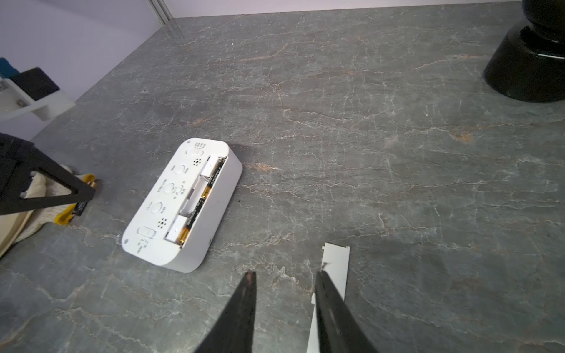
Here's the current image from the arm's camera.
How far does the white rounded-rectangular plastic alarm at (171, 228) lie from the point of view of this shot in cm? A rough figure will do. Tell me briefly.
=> Around 20 cm.
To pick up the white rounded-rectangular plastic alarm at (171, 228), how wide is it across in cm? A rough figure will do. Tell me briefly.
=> Approximately 8 cm.
